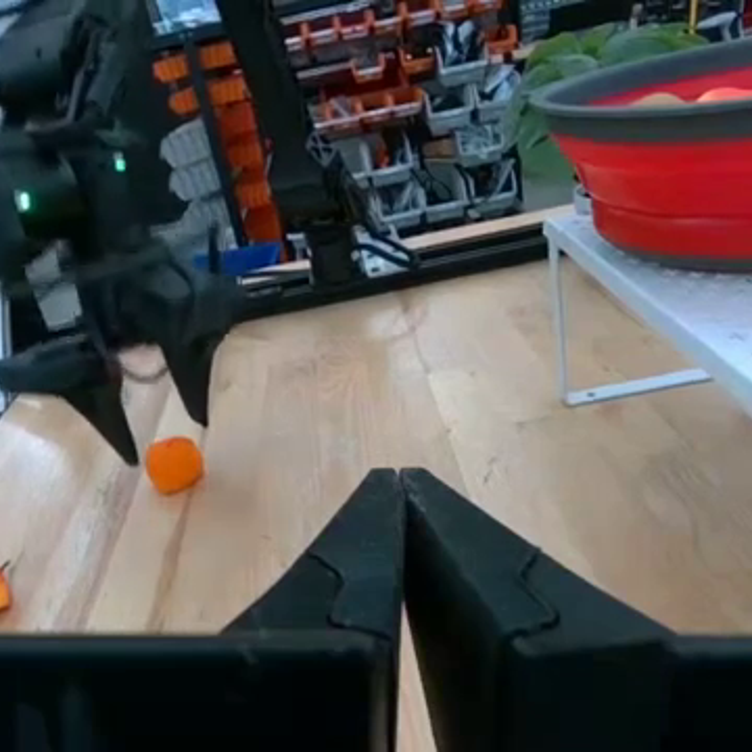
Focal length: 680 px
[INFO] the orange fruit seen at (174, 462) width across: 3.9 centimeters
